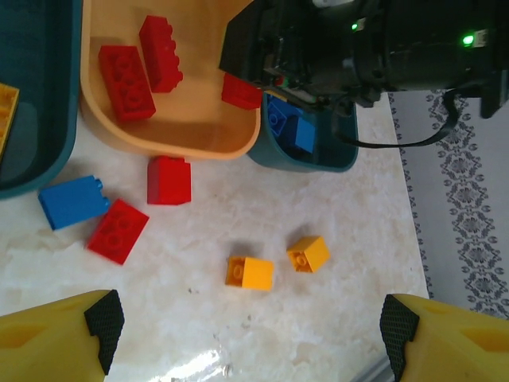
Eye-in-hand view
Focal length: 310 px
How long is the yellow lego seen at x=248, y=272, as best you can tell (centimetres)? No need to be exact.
5 centimetres
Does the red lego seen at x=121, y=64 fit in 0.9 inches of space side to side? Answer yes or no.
No
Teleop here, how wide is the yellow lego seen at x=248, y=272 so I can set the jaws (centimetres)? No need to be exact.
3 centimetres
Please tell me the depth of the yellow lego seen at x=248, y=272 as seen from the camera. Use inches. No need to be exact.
13 inches
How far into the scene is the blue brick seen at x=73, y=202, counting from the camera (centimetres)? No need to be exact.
24 centimetres
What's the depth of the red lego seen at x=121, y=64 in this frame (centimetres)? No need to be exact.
28 centimetres
